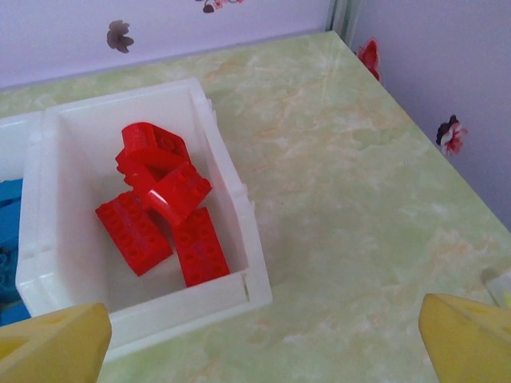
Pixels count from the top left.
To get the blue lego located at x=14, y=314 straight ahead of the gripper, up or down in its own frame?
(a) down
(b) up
(a) down
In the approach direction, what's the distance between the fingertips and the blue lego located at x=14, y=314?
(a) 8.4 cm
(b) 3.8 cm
(a) 8.4 cm
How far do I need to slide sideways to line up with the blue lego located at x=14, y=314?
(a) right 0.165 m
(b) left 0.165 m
(b) left 0.165 m
